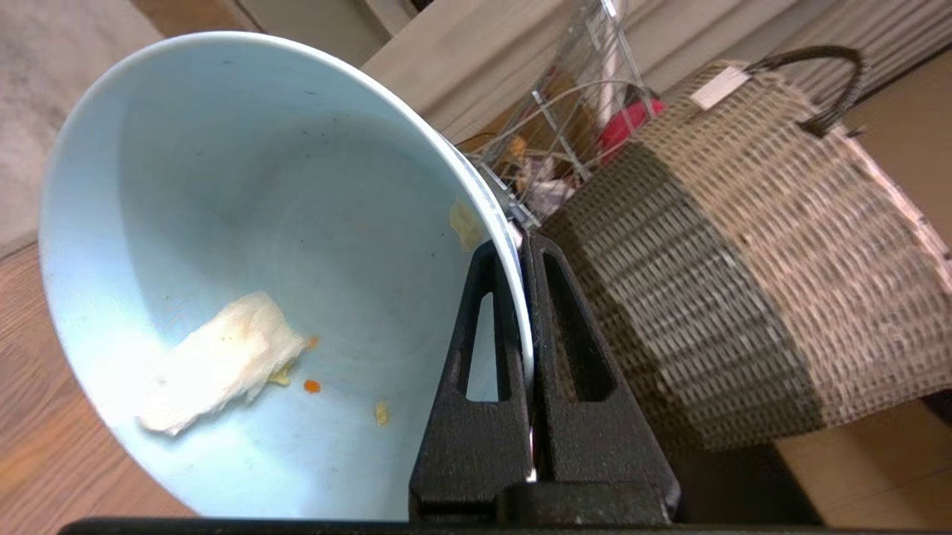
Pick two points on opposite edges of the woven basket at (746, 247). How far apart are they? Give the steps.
True size: about 37.2 cm
Opposite edges: (665, 111), (850, 421)
Size in the image = sqrt((850 - 665)^2 + (421 - 111)^2) = 361 px
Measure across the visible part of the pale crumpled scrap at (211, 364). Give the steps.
True size: about 2.2 cm
Opposite edges: (188, 336), (238, 397)
Size in the image = sqrt((238 - 188)^2 + (397 - 336)^2) = 79 px
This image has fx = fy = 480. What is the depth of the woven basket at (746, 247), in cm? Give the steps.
Distance = focal length * true size / size in the image = 480 * 37.2 / 361 = 49.5 cm
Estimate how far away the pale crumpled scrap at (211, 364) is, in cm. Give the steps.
Distance = focal length * true size / size in the image = 480 * 2.2 / 79 = 13.4 cm
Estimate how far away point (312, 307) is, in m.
0.158
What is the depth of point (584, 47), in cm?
103.3
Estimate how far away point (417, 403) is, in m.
0.154
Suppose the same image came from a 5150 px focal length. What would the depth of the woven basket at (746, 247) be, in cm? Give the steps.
Distance = focal length * true size / size in the image = 5150 * 37.2 / 361 = 530.7 cm
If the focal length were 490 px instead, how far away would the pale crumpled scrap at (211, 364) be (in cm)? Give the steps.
Distance = focal length * true size / size in the image = 490 * 2.2 / 79 = 13.6 cm
